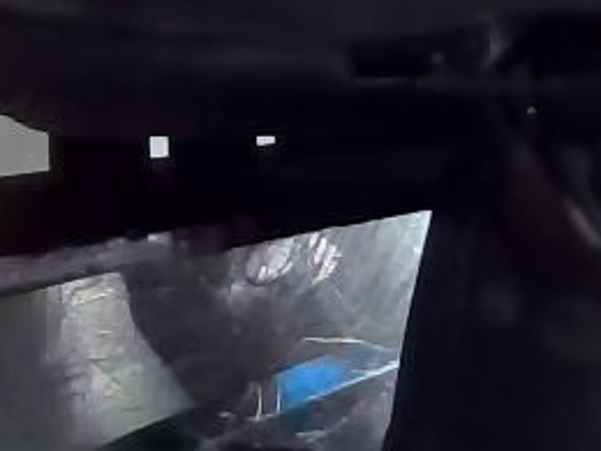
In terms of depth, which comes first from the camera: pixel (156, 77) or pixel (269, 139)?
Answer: pixel (156, 77)
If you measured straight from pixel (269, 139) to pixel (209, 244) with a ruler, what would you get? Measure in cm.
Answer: 1.7 centimetres
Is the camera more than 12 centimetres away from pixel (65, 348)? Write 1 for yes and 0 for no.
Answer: 0
